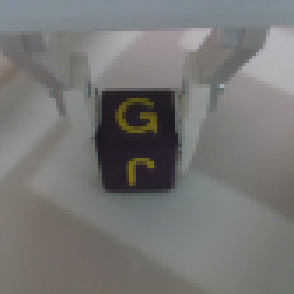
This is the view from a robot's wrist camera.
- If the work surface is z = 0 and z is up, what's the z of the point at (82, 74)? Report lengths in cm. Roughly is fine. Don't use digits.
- six centimetres
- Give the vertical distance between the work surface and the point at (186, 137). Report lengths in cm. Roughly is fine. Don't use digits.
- three centimetres
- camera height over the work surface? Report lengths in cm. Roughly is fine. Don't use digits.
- seventeen centimetres
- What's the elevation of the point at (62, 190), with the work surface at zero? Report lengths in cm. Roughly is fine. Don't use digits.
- zero centimetres
